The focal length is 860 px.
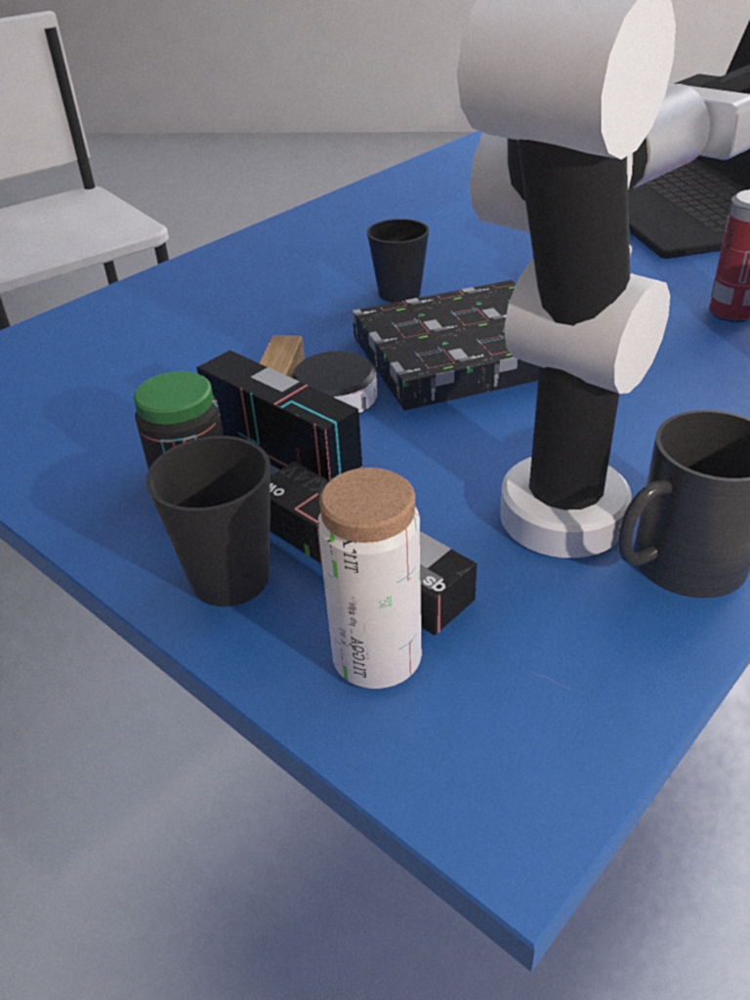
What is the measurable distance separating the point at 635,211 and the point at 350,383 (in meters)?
0.613

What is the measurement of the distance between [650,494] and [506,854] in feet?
0.854

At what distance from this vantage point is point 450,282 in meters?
1.092

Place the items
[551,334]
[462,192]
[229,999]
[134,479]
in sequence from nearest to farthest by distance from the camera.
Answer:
[551,334] → [134,479] → [229,999] → [462,192]

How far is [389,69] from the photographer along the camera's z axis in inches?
149.78

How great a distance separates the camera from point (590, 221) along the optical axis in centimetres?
50.8

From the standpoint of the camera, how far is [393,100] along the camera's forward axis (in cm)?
388.1

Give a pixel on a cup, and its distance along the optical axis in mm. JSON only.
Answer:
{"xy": [220, 533], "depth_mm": 606}

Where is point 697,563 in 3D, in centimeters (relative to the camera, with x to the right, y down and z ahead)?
(23.6, 4.7, 63.1)

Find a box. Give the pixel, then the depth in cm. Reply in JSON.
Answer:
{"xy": [284, 416], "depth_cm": 73.0}

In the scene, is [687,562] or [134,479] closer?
[687,562]

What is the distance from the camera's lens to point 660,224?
117.8 centimetres

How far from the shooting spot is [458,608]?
0.643m

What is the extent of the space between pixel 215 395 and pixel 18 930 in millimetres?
865

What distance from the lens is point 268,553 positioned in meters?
0.664

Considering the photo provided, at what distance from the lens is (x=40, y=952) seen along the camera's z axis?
3.816ft

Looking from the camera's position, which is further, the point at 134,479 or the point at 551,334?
the point at 134,479

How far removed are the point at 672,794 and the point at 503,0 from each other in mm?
1174

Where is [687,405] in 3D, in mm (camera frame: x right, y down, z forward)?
(309, -93, 853)
